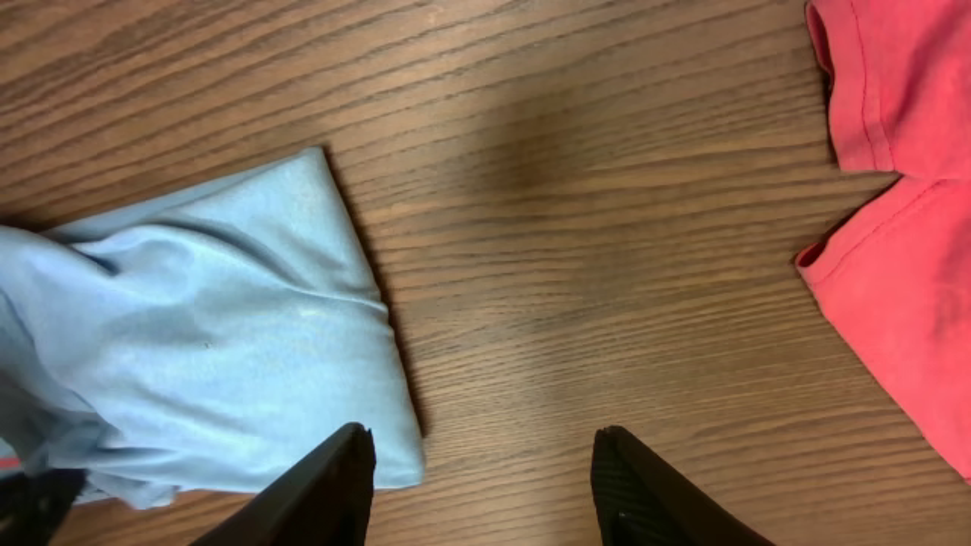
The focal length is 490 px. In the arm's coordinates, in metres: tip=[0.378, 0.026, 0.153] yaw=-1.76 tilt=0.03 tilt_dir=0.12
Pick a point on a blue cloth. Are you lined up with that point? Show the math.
Blue cloth: at (197, 335)
Going straight down, the gripper lands at: (485, 214)
Error right in the image ≈ -0.146 m
Error up in the image ≈ -0.058 m
Image right, in the arm's axes = (cos(yaw), sin(yaw)) = (cos(-1.76), sin(-1.76)) = (-0.188, -0.982)
Image up, in the arm's axes = (-sin(yaw), cos(yaw)) = (0.982, -0.188)
Move = error right · image right + error up · image up = -0.146 · (-0.188, -0.982) + (-0.058) · (0.982, -0.188) = (-0.030, 0.154) m
Goal = tip + move = (0.378, 0.026) + (-0.030, 0.154) = (0.348, 0.180) m
Distance to move = √((-0.030)² + 0.154²) = 0.157 m
Lined up (within 0.02 m)? 0.157 ≥ 0.02, so no
